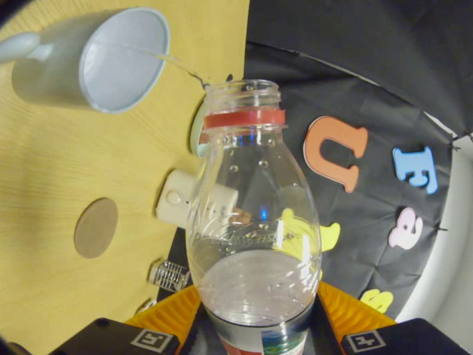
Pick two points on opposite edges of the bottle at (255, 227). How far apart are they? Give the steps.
Physical span ≈ 5.9 cm
Opposite edges: (186, 231), (318, 225)
Span in pixels = √((318 - 186)² + (231 - 225)²) = 132 px
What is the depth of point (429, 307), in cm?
123.4
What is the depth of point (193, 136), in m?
0.561
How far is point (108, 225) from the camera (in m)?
0.300
